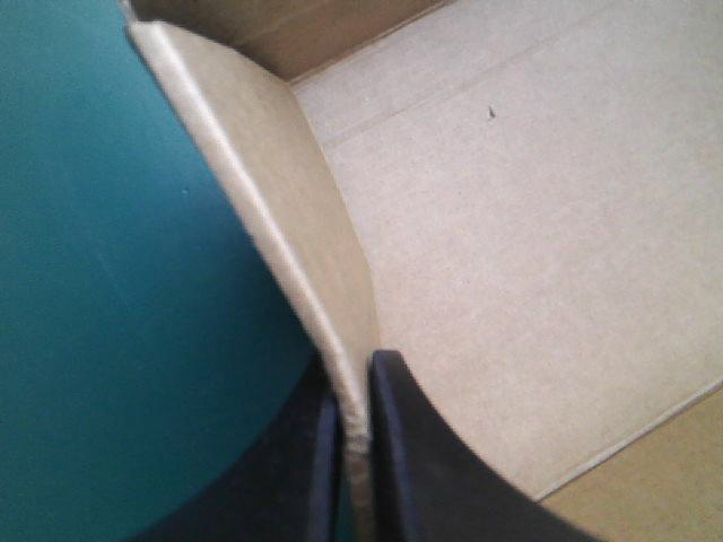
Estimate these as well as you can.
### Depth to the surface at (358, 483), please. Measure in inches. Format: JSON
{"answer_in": 3.8}

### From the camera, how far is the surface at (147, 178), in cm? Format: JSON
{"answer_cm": 23.8}

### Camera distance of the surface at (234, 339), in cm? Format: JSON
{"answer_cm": 23.8}

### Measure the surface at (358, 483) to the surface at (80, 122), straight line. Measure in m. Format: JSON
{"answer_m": 0.204}

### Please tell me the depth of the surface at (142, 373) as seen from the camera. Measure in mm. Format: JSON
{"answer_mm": 236}

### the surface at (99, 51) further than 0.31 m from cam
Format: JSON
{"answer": false}

